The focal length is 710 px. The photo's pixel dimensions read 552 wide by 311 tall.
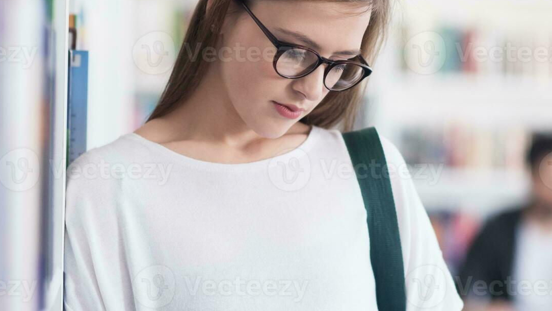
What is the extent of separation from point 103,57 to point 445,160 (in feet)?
6.07

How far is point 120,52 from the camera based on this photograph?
270 centimetres

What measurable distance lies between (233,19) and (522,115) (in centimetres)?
283

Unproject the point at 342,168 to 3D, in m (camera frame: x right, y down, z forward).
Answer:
(0.10, 0.02, 1.11)

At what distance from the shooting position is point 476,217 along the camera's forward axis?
349 centimetres

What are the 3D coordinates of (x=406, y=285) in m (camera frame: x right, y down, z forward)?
(0.20, 0.20, 1.09)

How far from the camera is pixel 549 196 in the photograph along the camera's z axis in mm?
3058

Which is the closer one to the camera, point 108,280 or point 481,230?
point 108,280

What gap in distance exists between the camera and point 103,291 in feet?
3.06

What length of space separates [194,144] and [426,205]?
261 cm

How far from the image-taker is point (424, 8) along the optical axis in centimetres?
343

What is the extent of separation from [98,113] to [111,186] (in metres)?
1.02

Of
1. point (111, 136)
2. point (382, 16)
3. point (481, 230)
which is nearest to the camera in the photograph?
point (382, 16)

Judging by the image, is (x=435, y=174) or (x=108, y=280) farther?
(x=435, y=174)

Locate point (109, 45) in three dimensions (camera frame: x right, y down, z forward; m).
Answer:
(-0.55, -0.36, 2.35)

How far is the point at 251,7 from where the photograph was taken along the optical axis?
1.00m

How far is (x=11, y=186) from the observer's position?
63cm

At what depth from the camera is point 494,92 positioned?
340 cm

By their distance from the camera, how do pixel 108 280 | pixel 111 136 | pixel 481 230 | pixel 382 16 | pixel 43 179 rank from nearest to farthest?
1. pixel 43 179
2. pixel 108 280
3. pixel 382 16
4. pixel 111 136
5. pixel 481 230

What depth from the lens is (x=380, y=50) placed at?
3.88ft

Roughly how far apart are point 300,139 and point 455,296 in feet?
1.17

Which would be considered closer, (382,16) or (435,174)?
(382,16)

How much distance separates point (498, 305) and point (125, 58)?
6.14ft
